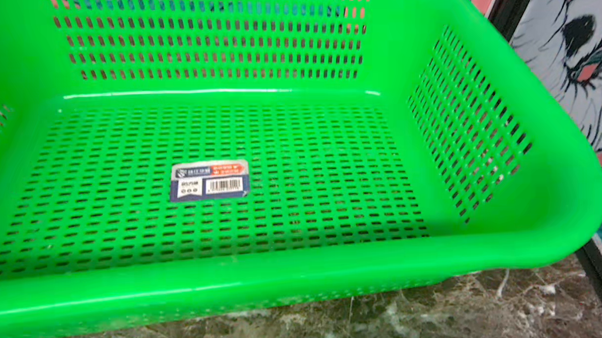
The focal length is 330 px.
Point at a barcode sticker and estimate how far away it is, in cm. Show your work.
Position in the image: (203, 180)
Edge pixels: (171, 183), (248, 176)
Size in the image = sqrt((248 - 171)**2 + (183 - 176)**2) = 77 px
True size ~ 5.4 cm
Depth = focal length * true size / size in the image = 330 * 5.4 / 77 = 23.1 cm
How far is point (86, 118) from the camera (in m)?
0.264
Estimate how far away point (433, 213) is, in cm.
25.2
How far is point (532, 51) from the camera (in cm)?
40.8
